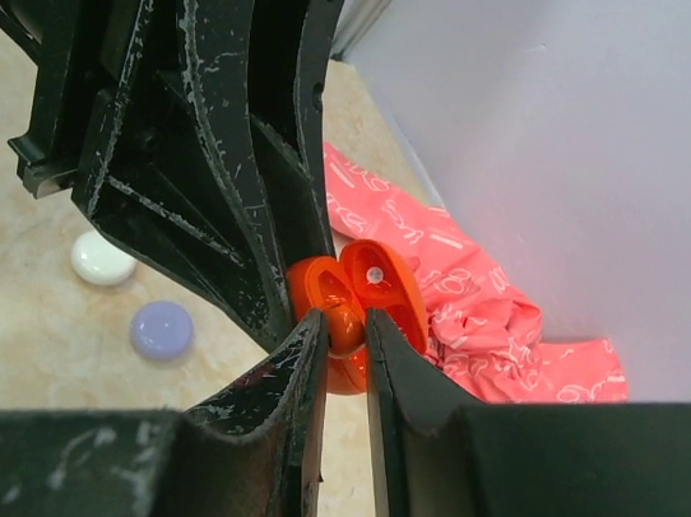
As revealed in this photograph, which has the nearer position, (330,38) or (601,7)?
(330,38)

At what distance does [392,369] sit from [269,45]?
10.6 centimetres

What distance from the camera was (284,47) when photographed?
0.15 metres

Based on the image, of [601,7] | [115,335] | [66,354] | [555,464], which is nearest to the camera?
[555,464]

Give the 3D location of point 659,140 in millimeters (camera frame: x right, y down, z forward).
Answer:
(359, -134, 551)

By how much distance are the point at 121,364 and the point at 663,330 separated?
57.5cm

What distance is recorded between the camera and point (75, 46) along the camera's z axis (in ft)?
0.41

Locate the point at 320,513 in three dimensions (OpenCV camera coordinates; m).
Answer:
(-0.021, 0.216, 0.424)

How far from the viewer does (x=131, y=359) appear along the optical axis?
0.40m

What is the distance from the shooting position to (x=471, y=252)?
1.948ft

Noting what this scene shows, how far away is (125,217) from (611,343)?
0.62m

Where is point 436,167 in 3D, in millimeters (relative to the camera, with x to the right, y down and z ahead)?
(144, -144, 783)

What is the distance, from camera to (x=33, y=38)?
15.1 centimetres

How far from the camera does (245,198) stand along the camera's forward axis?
0.14 metres

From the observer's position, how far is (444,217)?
28.27 inches

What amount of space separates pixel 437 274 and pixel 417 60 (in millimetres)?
394

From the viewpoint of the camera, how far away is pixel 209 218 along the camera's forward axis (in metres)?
0.16

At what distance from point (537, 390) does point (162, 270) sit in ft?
1.65

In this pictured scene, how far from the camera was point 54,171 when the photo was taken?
0.492 feet

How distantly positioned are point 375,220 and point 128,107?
479mm

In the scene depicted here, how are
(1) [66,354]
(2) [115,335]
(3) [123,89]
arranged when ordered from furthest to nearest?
(2) [115,335]
(1) [66,354]
(3) [123,89]

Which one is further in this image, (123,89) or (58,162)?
(58,162)
